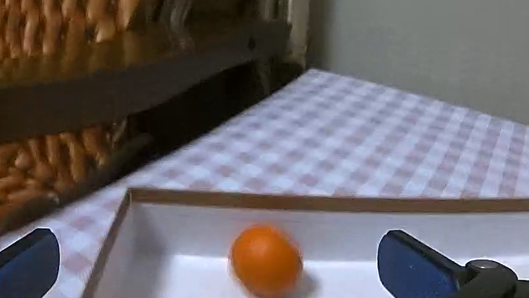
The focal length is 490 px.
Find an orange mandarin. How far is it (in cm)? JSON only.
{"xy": [265, 261], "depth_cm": 24.2}
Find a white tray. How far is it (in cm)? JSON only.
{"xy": [349, 226], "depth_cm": 26.7}
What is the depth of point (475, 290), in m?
0.081
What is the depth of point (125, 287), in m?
0.236
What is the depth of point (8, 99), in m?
0.308
